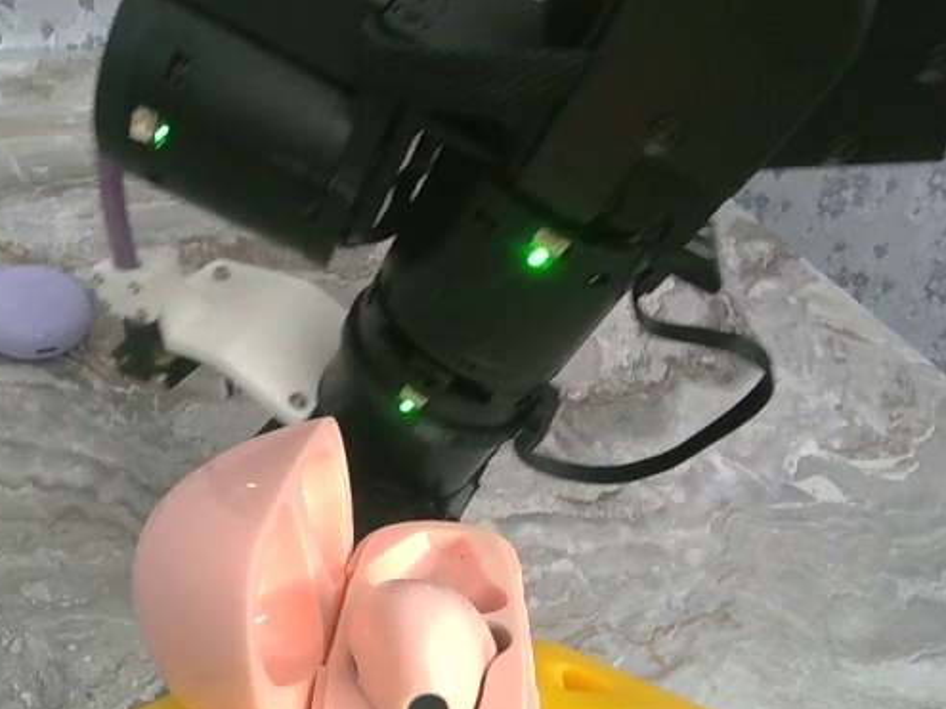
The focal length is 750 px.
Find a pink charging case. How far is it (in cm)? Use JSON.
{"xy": [278, 631], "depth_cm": 6.7}
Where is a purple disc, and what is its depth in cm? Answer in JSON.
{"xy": [31, 314], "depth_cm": 32.9}
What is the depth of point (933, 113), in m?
0.12
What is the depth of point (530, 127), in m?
0.14
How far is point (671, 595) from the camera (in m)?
0.36
